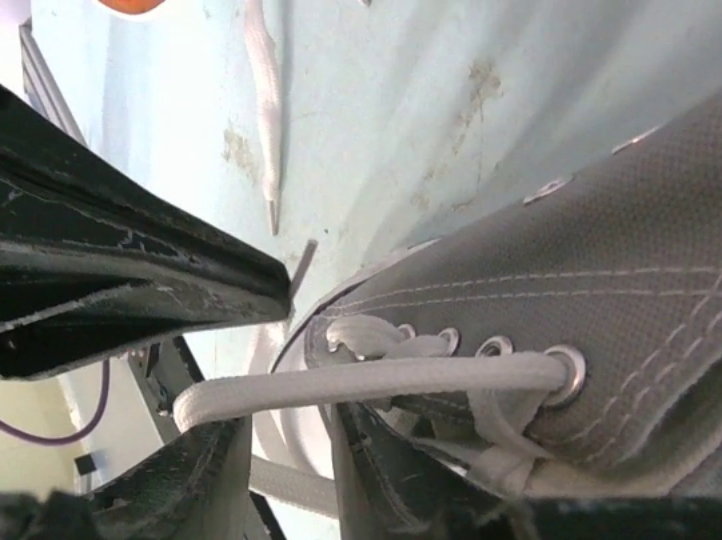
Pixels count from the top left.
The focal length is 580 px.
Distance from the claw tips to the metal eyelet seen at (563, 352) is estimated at 81 mm.
